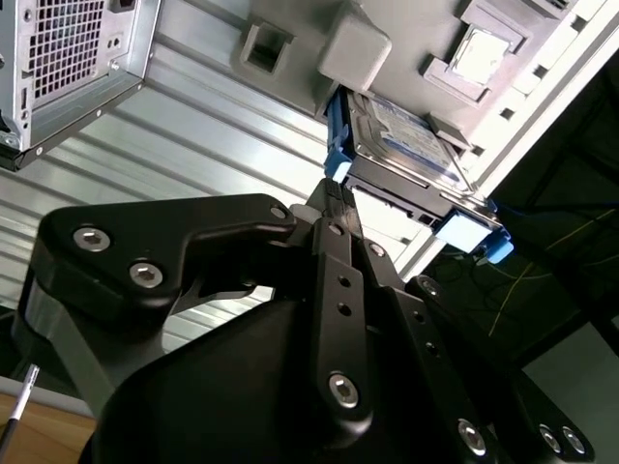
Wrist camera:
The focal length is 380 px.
Find the difference in distance from the camera, the point at 432,91 versus the point at 557,415.
Roughly 23.6 cm farther from the camera.
which one is more distant the point at 458,182 or the point at 96,132
The point at 96,132, by depth.
Does the gap between the lens and the point at 441,341 exceed 20 cm? Reply YES or NO.
NO.
What is the Euclidean distance between the point at 441,341 and the point at 205,388?
It's about 5.6 cm.
Please estimate how far the point at 557,415 lies from the point at 458,182.
17.3 cm or so.
Under 10 cm from the camera, the point at 27,291? Reply YES or NO.
YES.
